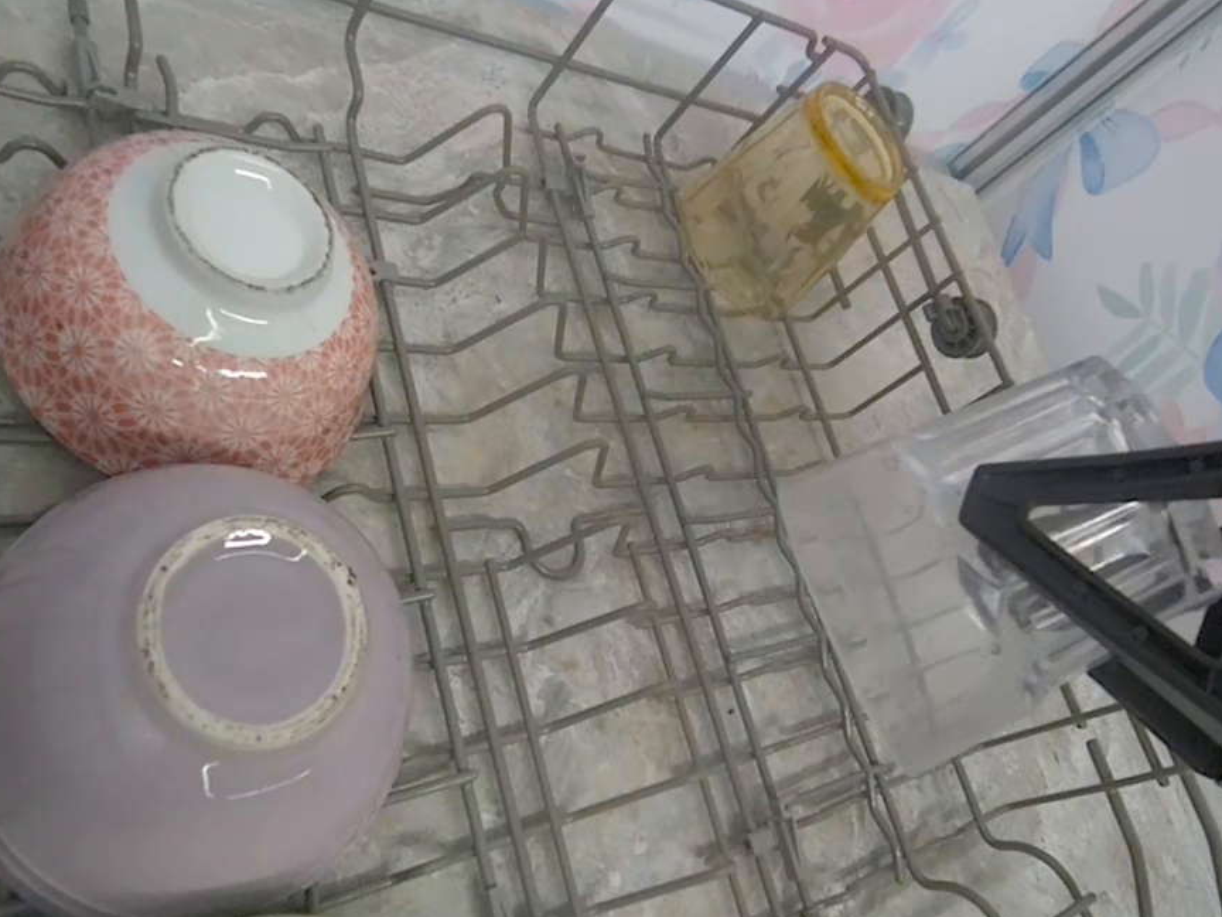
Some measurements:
[request] Which way across the photo must the amber tumbler be dragged so that it reaches the pink bowl near (178, 307)? Answer right or left.
[reply] left
[request] Does the amber tumbler measure narrower than 100mm? (Y/N)
[reply] Y.
[request] depth check: moving the amber tumbler to the pink bowl near (178, 307), does it go closer to the camera or farther from it?
[reply] closer
